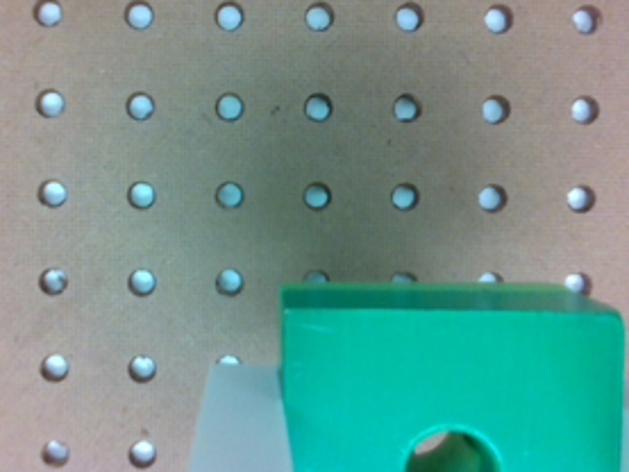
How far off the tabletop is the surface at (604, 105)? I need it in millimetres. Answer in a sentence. Relative to the tabletop, the height of the surface at (604, 105) is 0 mm.
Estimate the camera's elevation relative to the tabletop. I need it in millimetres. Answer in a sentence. The lens's height over the tabletop is 201 mm.
